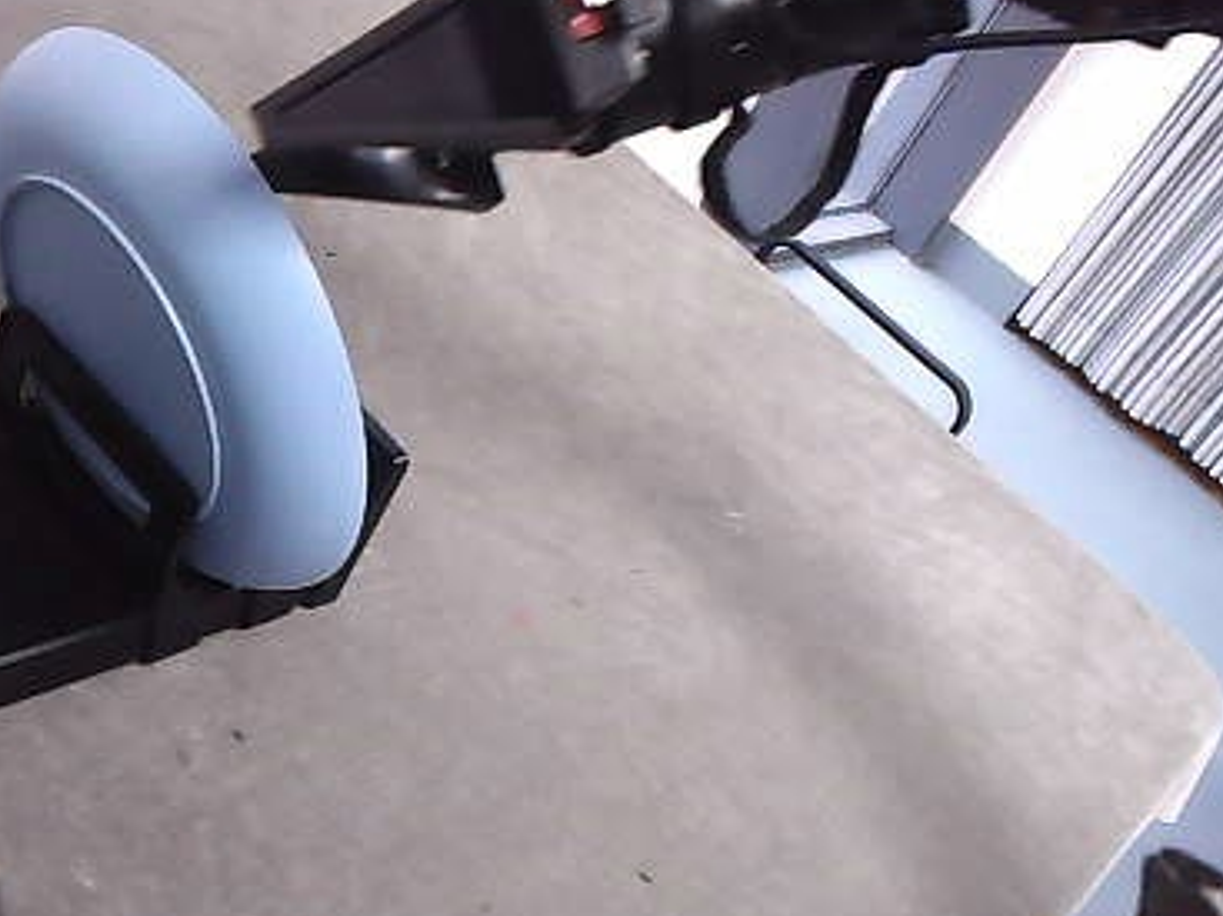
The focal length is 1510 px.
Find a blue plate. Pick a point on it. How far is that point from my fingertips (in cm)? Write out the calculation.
Where the fingertips would meet: at (588, 903), depth ≈ 12.3 cm
Blue plate: at (138, 231), depth ≈ 43.9 cm
Forward = object depth − fingertip depth = 43.9 − 12.3 = 31.6 cm
Right of the fingertips ≈ -12.8 cm
Down from the fingertips ≈ -11.9 cm
Distance = √(forward² + right² + down²) = √(31.6² + (-12.8)² + (-11.9)²) = 36.1 cm
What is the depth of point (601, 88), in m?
0.39
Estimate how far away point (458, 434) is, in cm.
74.9
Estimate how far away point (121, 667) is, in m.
0.54
